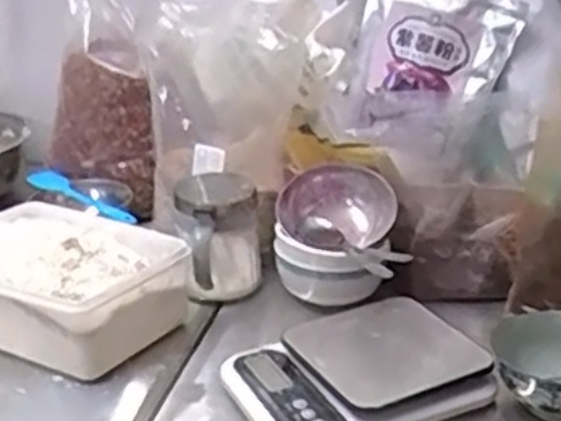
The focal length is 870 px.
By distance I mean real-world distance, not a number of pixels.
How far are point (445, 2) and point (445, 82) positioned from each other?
8.6cm

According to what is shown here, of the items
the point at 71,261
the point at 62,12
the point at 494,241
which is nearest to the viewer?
the point at 71,261

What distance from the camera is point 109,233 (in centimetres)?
84.8

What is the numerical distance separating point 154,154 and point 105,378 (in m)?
0.344

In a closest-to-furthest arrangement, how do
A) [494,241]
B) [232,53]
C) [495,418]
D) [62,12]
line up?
[495,418] < [494,241] < [232,53] < [62,12]

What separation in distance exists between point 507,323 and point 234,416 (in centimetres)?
26.0

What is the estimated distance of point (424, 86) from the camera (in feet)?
2.947

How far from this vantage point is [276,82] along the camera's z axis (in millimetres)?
927

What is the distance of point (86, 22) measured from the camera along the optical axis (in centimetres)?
104.9

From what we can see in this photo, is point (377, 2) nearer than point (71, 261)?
No

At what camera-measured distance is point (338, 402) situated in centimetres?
66.9

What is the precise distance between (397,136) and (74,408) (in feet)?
1.285

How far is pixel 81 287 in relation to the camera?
2.423 feet

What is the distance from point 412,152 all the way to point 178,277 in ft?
0.902

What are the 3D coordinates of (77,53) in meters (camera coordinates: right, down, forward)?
(-0.235, -0.182, 1.034)

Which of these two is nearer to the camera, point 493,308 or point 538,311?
point 538,311

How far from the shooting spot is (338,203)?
0.871m

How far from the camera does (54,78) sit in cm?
104.8

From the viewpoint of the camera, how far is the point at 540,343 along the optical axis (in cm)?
72.5

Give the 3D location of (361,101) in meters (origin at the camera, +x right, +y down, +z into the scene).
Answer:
(0.083, -0.111, 0.891)

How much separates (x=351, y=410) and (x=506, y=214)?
0.300m

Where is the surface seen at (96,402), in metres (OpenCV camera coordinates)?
(-0.154, 0.161, 0.732)

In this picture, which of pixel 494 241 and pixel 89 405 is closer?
pixel 89 405
